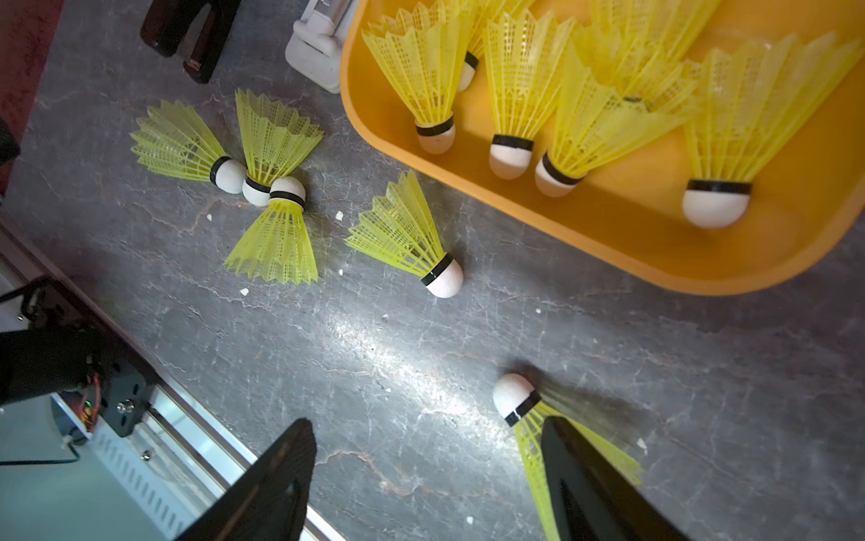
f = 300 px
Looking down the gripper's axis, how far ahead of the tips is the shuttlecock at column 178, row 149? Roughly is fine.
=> around 20 centimeters
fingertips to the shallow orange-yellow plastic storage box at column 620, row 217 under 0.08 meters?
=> no
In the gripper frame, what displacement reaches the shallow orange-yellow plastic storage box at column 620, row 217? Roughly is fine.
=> right by 12 centimeters, then up by 3 centimeters, then forward by 12 centimeters
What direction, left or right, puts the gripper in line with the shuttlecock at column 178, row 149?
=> left
